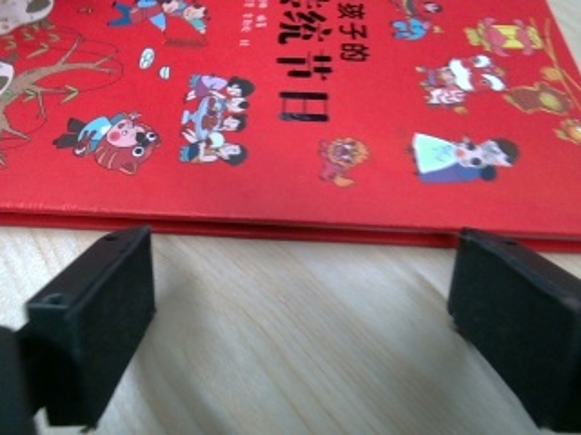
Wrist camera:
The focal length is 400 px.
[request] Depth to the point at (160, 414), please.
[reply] It's roughly 8.9 centimetres from the lens.
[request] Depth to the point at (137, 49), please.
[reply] It's roughly 13.0 centimetres from the lens.
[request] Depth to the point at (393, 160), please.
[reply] It's roughly 11.4 centimetres from the lens.
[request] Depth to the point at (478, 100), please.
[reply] It's roughly 12.7 centimetres from the lens.
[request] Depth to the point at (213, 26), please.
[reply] It's roughly 13.8 centimetres from the lens.
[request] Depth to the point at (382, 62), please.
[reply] It's roughly 13.3 centimetres from the lens.
